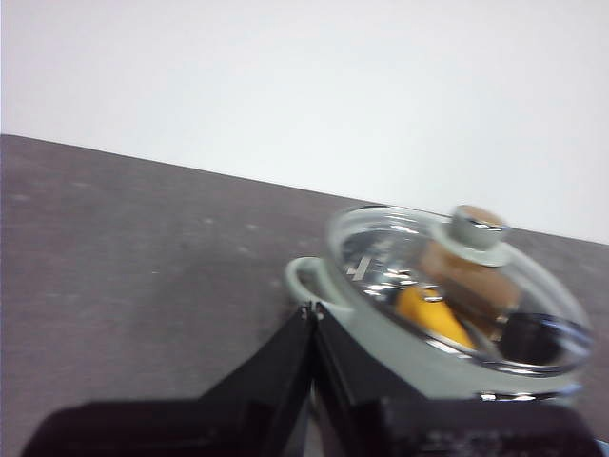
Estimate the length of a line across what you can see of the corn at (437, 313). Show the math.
True size ≈ 7.4 cm
Edges: (401, 291), (464, 330)
Size in pixels = sqrt((464 - 401)^2 + (330 - 291)^2) = 74 px
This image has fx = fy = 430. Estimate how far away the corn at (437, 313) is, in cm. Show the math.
Depth = focal length * true size / size in pixels = 430 * 7.4 / 74 = 43.0 cm
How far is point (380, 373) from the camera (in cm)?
8.8
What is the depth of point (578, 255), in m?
0.925
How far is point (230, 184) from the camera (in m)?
0.774
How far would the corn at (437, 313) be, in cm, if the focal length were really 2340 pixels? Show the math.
Depth = focal length * true size / size in pixels = 2340 * 7.4 / 74 = 234.0 cm
